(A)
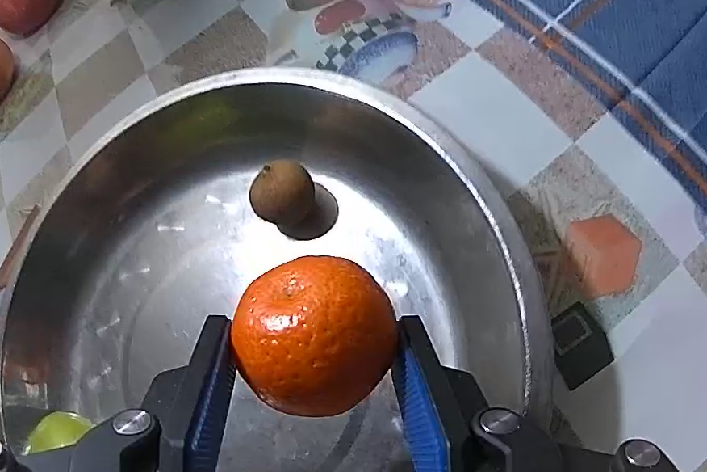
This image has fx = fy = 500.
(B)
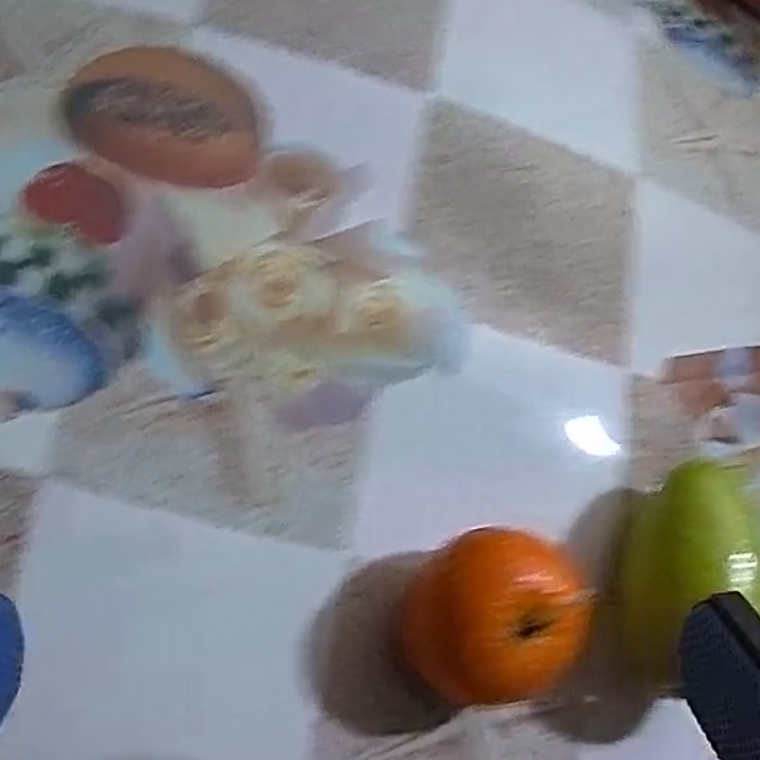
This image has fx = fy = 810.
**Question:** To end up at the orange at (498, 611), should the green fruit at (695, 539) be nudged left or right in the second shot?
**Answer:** left

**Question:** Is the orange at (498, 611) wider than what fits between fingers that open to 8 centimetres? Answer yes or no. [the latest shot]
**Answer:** no

